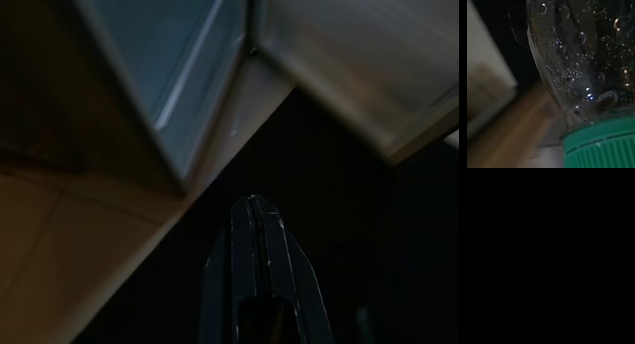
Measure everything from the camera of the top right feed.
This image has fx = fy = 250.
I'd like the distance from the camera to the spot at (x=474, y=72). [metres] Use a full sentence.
The spot at (x=474, y=72) is at a depth of 0.871 metres.
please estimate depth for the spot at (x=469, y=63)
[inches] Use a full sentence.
From the viewpoint of this photo, the spot at (x=469, y=63) is 34.0 inches away.
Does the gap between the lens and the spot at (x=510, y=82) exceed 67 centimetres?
yes
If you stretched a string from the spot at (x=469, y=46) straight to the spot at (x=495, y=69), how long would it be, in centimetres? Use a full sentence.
In the real scene, the spot at (x=469, y=46) and the spot at (x=495, y=69) are separated by 11.8 centimetres, point to point.
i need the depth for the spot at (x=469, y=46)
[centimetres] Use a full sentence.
The spot at (x=469, y=46) is at a depth of 84.6 centimetres.
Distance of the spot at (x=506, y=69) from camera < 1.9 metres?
yes
